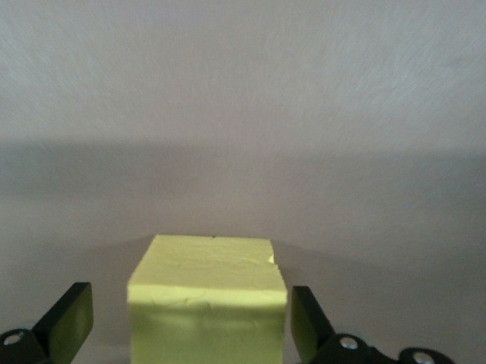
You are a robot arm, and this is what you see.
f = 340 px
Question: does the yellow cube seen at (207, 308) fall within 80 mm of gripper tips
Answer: yes

